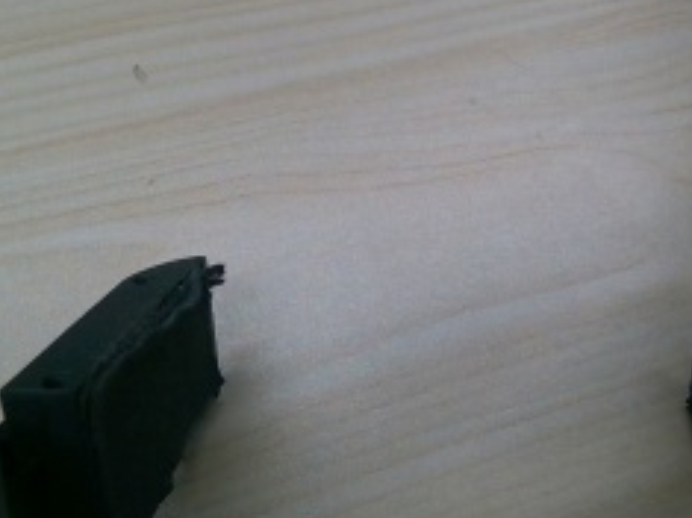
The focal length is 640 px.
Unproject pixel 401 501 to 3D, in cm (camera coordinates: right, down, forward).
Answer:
(0.8, 3.6, 9.3)

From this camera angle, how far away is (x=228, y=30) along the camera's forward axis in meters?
0.145

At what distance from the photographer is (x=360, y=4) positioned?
14.7 cm

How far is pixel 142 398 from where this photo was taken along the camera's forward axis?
0.074m

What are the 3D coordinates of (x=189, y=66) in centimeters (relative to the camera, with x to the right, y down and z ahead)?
(-3.3, -4.1, 14.1)

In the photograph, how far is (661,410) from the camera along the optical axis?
3.79 inches

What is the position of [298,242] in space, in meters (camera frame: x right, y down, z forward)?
(-0.008, -0.003, 0.117)

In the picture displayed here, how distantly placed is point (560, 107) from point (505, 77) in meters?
0.014

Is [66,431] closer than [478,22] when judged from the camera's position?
Yes

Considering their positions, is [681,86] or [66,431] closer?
[66,431]

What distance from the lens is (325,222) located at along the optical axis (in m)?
0.118

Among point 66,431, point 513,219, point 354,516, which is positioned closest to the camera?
point 66,431

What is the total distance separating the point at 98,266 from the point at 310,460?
0.173ft

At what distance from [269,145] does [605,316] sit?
0.233ft

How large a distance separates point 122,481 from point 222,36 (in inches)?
4.12

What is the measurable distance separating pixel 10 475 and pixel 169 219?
6.2cm

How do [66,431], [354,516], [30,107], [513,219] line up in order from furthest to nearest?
1. [30,107]
2. [513,219]
3. [354,516]
4. [66,431]

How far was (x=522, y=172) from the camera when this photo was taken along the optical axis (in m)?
0.121

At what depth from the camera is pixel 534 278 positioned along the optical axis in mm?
109

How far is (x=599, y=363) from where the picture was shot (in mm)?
101

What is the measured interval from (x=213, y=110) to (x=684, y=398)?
0.103 metres

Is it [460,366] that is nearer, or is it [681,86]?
[460,366]

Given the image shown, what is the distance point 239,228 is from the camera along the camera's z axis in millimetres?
119
